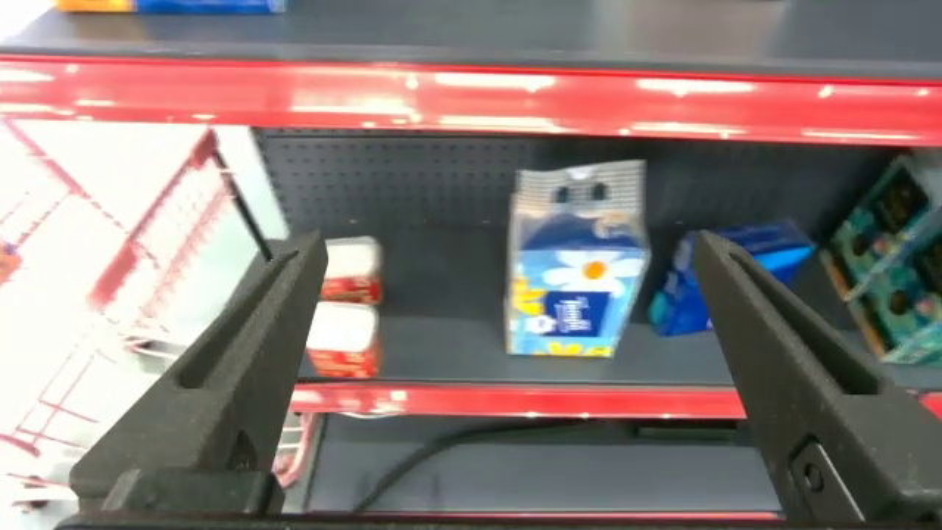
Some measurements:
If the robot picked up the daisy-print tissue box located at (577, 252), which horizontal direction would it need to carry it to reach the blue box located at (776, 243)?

right

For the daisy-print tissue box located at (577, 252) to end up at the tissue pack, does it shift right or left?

right

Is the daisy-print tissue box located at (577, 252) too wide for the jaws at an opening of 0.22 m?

no

